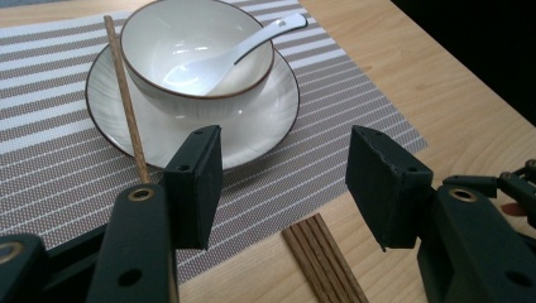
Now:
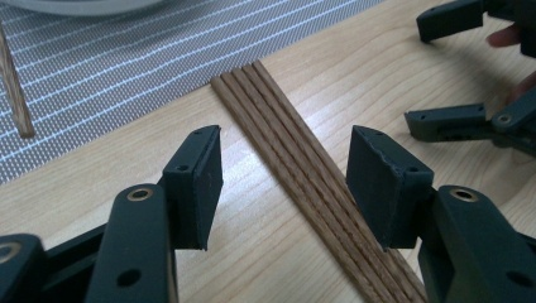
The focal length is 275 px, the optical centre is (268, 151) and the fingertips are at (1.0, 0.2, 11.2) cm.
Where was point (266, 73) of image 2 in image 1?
[324, 226]
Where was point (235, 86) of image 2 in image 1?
[301, 238]
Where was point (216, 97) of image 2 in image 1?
[287, 247]
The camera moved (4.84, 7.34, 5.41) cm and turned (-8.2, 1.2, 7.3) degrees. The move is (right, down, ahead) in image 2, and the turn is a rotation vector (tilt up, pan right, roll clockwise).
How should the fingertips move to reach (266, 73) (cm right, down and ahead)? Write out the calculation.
Match in image 1: (324, 226)
Lens distortion: small
Without the rotation = (324, 226) rotated by (8.2, -1.2, -7.3) degrees = (323, 178)
Disparity in y = 178 − 73 = 105 px
Pixels from centre = 178 − 151 = 27 px
Depth = (focal length × move down − pixels from centre × move ahead) / disparity = (275 × 7.34 − 27 × 5.41) / 105 = (2018.5 − 146.07) / 105 = 1872.43 / 105 = 17.8 cm
Right of the camera = (x − centre x) × depth / focal length = (266 − 268) × 17.8 / 275 = -0.1 cm
Down from the camera = (y − centre y) × depth / focal length = (73 − 151) × 17.8 / 275 = -5.0 cm
From the fingertips = (right, down, depth) − fingertips = (-0.1, -5.0, 17.8) − (1.0, 0.2, 11.2) = (-1.1, -5.2, 6.6) cm
Would the fingertips close on that exact spot? no
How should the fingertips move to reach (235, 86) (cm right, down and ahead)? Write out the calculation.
Match in image 1: (301, 238)
Lens distortion: small
Without the rotation = (301, 238) rotated by (8.2, -1.2, -7.3) degrees = (302, 192)
Disparity in y = 192 − 86 = 106 px
Pixels from centre = 192 − 151 = 41 px
Depth = (focal length × move down − pixels from centre × move ahead) / disparity = (275 × 7.34 − 41 × 5.41) / 106 = (2018.5 − 221.81) / 106 = 1796.69 / 106 = 16.9 cm
Right of the camera = (x − centre x) × depth / focal length = (235 − 268) × 16.9 / 275 = -2.0 cm
Down from the camera = (y − centre y) × depth / focal length = (86 − 151) × 16.9 / 275 = -4.0 cm
From the fingertips = (right, down, depth) − fingertips = (-2.0, -4.0, 16.9) − (1.0, 0.2, 11.2) = (-3.0, -4.2, 5.7) cm
Would the fingertips close on that exact spot? no
